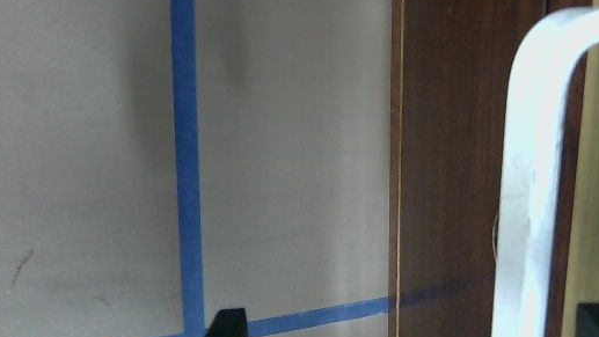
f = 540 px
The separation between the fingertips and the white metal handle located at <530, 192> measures 6 centimeters.
